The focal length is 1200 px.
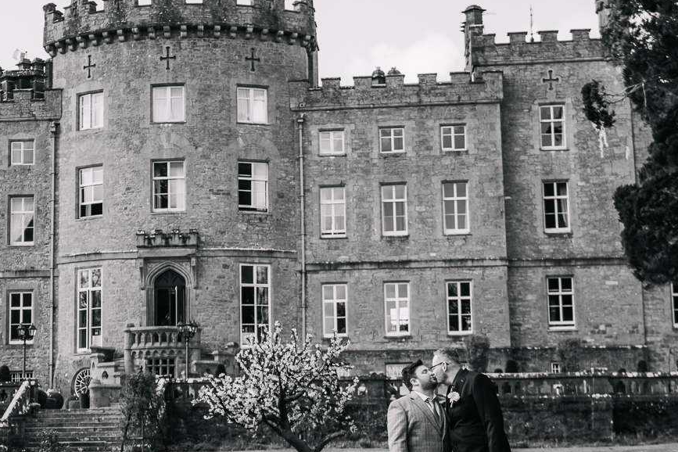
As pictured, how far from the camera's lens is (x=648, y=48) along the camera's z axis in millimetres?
29119

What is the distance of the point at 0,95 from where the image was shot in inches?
1604

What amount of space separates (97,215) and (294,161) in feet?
21.8

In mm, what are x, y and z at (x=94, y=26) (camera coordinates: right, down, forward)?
(-7983, -6491, 38813)

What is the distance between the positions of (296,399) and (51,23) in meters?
27.2

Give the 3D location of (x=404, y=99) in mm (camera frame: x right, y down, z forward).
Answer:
(2156, -4192, 40189)

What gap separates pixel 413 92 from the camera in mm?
40176

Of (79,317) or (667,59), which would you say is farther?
(79,317)

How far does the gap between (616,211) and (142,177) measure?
48.5ft

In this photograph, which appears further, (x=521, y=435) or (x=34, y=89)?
(x=34, y=89)

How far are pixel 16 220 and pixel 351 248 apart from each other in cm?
1134

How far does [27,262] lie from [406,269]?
1254 cm

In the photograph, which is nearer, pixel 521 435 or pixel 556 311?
pixel 521 435

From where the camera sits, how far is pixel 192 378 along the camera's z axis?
31.2m

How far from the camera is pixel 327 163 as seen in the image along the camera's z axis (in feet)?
130

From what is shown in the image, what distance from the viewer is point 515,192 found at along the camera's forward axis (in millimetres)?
40003

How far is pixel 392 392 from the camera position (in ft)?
101

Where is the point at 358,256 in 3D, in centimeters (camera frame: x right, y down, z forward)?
(61, 100, 3916)

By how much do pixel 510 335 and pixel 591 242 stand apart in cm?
408

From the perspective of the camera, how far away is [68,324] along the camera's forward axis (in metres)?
37.9

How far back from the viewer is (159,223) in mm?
37520
